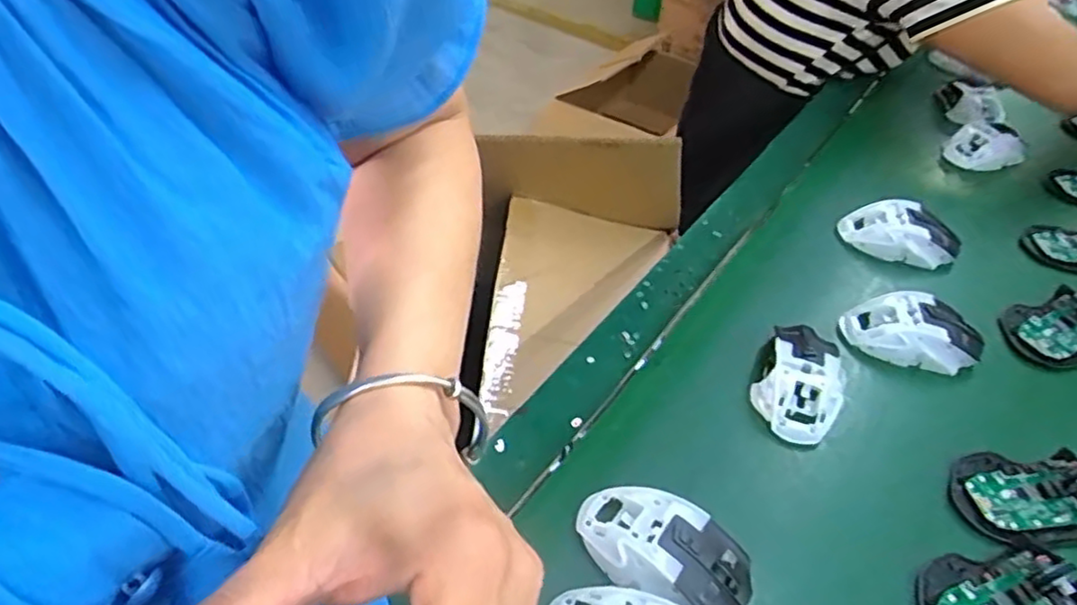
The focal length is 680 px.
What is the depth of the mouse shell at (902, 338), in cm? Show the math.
Edges: (838, 317), (983, 345)
Real span ≈ 12.9 cm
Span in the image = √((983 − 838)² + (345 − 317)²) = 148 px
Depth = focal length × real span / span in the image = 680 × 12.9 / 148 = 59.3 cm
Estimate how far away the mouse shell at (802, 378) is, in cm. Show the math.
Edges: (797, 324), (796, 445)
Real span ≈ 9.8 cm
Span in the image = √((797 − 796)² + (445 − 324)²) = 121 px
Depth = focal length × real span / span in the image = 680 × 9.8 / 121 = 55.1 cm
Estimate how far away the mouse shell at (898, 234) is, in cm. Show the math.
Edges: (837, 222), (960, 248)
Real span ≈ 12.8 cm
Span in the image = √((960 − 837)² + (248 − 222)²) = 126 px
Depth = focal length × real span / span in the image = 680 × 12.8 / 126 = 69.1 cm
